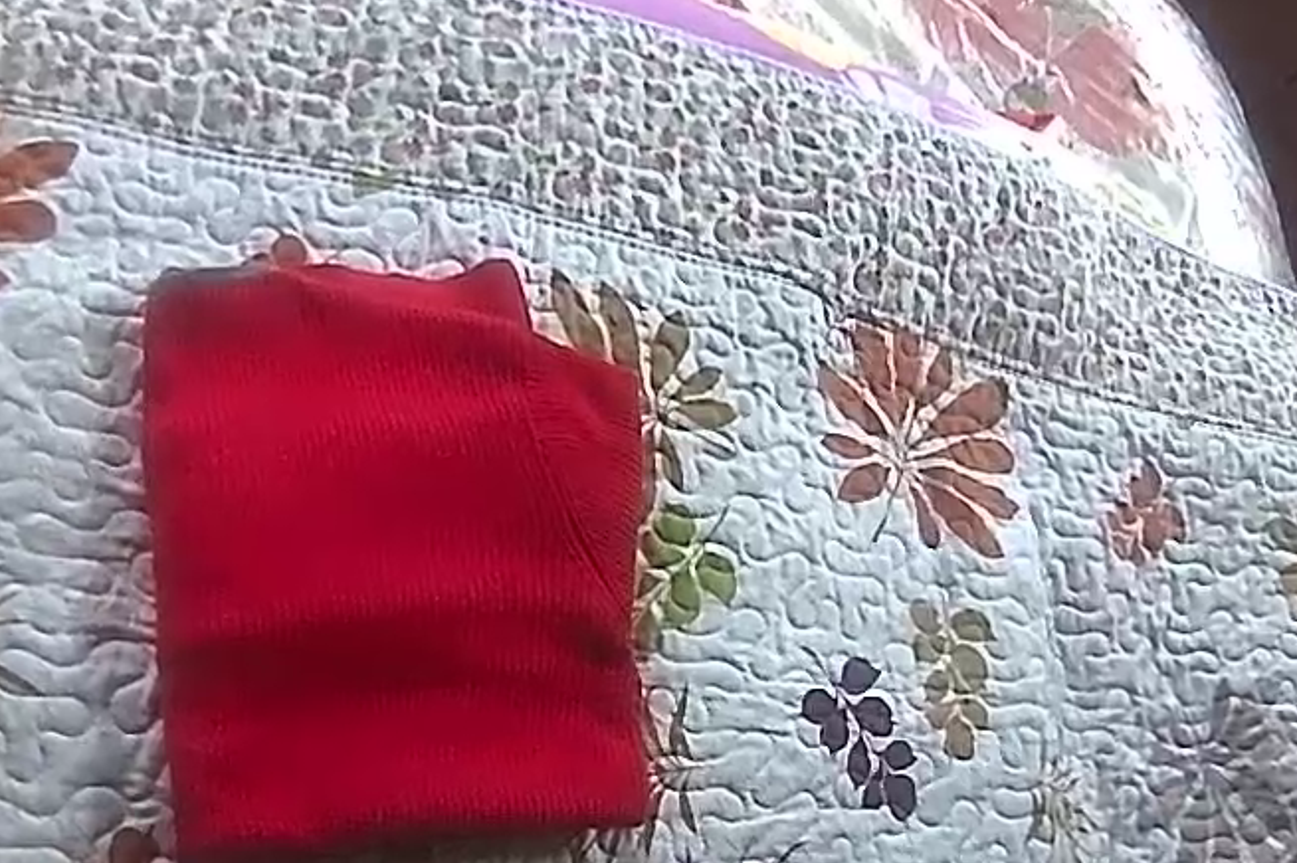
Would shoving the garment located at (399, 495) leftward bring it closer to the middle of the picture? -> no
Which side edge of the frame is the garment located at (399, 495) farthest from: left or right? -> right
